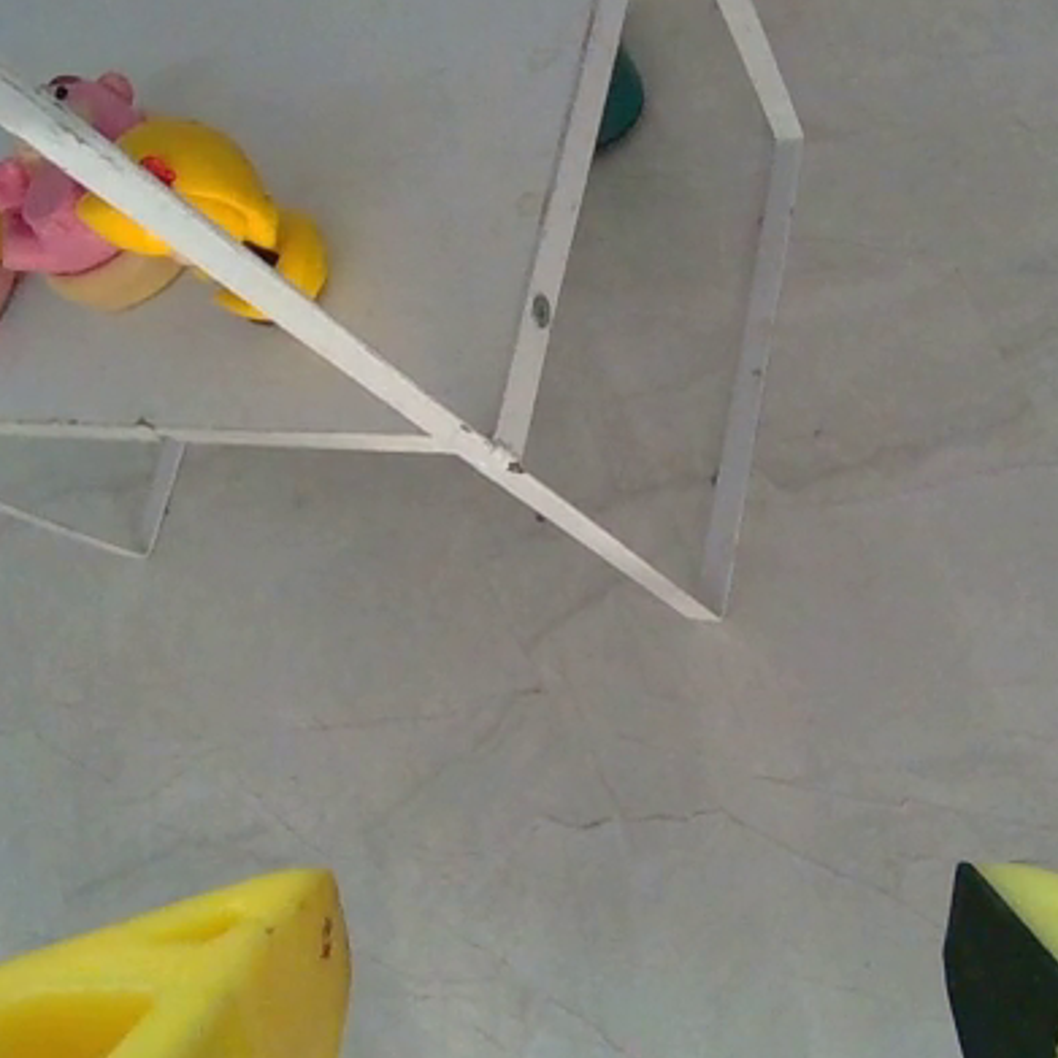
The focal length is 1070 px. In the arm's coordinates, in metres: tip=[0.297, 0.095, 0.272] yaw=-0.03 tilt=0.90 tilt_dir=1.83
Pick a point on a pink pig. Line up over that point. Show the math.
Pink pig: at (36, 198)
Where the gripper would land: (938, 943)
Error right in the picture ≈ -0.190 m
Error up in the picture ≈ 0.183 m
Picture right, in the arm's axes = (cos(yaw), sin(yaw)) = (cos(-0.03), sin(-0.03)) = (1.000, -0.030)
Picture up, in the arm's axes = (-sin(yaw), cos(yaw)) = (0.030, 1.000)
Move = error right * picture right + error up * picture up = -0.190 * (1.000, -0.030) + 0.183 * (0.030, 1.000) = (-0.185, 0.189) m
Target = tip + move = (0.297, 0.095) + (-0.185, 0.189) = (0.112, 0.284) m
Distance to move = sqrt((-0.185)^2 + 0.189^2) = 0.264 m
Already lined up (within 0.02 m)? 0.264 >= 0.02, so no
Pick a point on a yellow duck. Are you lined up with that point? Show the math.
Yellow duck: at (193, 158)
Where the gripper would land: (938, 943)
Error right in the picture ≈ -0.123 m
Error up in the picture ≈ 0.164 m
Picture right, in the arm's axes = (cos(yaw), sin(yaw)) = (cos(-0.03), sin(-0.03)) = (1.000, -0.030)
Picture up, in the arm's axes = (-sin(yaw), cos(yaw)) = (0.030, 1.000)
Move = error right * picture right + error up * picture up = -0.123 * (1.000, -0.030) + 0.164 * (0.030, 1.000) = (-0.118, 0.168) m
Target = tip + move = (0.297, 0.095) + (-0.118, 0.168) = (0.179, 0.263) m
Distance to move = sqrt((-0.118)^2 + 0.168^2) = 0.205 m
Lined up (within 0.02 m)? 0.205 >= 0.02, so no
